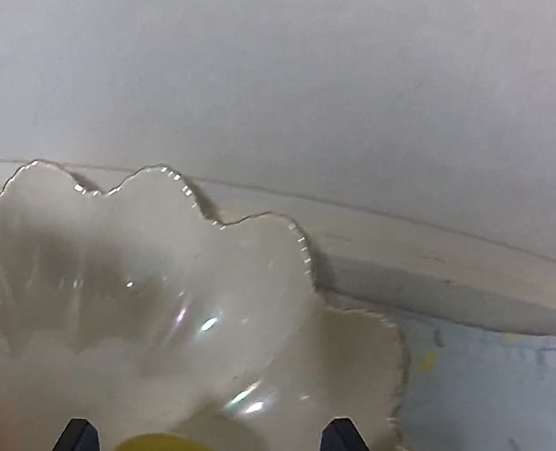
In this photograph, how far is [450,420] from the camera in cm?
18.8

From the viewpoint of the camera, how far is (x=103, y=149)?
0.664 feet

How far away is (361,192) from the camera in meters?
0.207

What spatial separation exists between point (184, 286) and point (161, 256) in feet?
0.057

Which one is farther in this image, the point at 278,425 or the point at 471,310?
the point at 471,310

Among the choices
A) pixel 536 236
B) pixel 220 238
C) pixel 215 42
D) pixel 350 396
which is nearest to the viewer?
pixel 350 396

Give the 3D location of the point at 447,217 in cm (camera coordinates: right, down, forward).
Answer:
(8.6, -0.7, 21.0)

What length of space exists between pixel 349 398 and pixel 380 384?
0.50 inches

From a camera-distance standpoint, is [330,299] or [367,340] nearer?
[367,340]

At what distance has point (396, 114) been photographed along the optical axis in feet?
0.586

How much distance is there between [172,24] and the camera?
160mm

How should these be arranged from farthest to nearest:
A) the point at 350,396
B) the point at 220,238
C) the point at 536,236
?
1. the point at 536,236
2. the point at 220,238
3. the point at 350,396

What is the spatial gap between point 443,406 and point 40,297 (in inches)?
8.15

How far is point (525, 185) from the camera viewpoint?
0.190 meters

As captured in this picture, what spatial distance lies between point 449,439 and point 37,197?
23.0 cm

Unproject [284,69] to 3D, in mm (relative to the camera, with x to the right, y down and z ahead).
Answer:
(4, -64, 171)

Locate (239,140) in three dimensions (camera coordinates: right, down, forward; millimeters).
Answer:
(-17, -39, 196)

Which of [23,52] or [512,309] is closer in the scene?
[23,52]

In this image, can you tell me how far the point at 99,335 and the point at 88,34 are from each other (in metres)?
0.139

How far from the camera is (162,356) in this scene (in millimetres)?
182

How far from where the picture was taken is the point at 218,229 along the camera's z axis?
7.39 inches

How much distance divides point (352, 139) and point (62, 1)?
137mm

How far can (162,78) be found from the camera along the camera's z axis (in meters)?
0.177
